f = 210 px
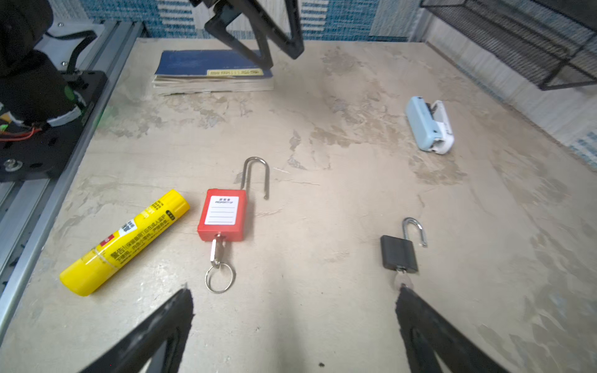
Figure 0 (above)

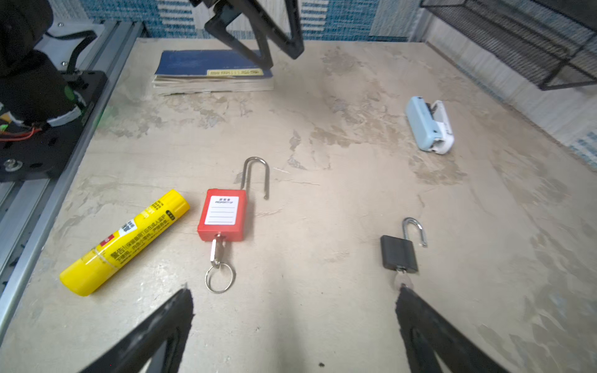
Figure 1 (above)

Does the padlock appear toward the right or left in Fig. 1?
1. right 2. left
1
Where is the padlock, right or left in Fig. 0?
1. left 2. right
2
